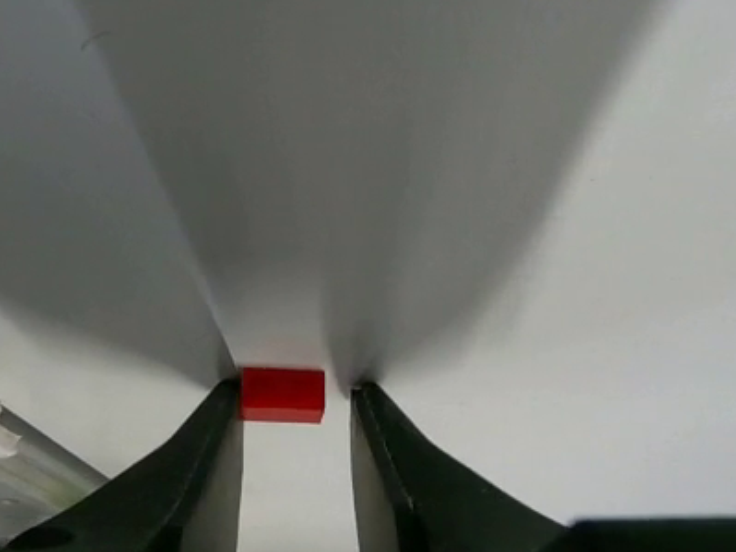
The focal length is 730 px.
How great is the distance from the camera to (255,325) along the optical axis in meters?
0.117

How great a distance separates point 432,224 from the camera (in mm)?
90

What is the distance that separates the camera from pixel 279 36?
6.2cm

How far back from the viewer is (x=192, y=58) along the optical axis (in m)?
0.064

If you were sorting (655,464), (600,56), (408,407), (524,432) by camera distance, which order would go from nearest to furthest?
(600,56) → (408,407) → (524,432) → (655,464)

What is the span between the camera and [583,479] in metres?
0.226

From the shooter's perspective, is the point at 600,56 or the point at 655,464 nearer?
the point at 600,56

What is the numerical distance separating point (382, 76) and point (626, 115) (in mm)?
25

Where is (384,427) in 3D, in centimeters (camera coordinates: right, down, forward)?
(0.2, 2.3, 11.1)

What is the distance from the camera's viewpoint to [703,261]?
0.100 m

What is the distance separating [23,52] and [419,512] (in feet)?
0.199

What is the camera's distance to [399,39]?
6.3 cm

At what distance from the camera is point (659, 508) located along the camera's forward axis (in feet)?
0.890

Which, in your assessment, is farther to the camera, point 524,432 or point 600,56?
point 524,432

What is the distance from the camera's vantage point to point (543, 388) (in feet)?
0.483

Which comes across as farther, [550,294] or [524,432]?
[524,432]

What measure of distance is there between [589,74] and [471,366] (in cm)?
7.6

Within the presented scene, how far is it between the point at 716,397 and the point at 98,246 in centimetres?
12.7

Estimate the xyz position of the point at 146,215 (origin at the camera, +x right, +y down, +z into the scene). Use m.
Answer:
(-0.027, -0.007, 0.086)

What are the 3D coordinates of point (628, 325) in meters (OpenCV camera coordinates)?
(0.042, 0.008, 0.120)

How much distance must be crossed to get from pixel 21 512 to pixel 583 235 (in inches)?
7.29

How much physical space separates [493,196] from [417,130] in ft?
0.051

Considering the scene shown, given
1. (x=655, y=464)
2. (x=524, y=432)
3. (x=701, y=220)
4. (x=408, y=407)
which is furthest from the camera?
(x=655, y=464)
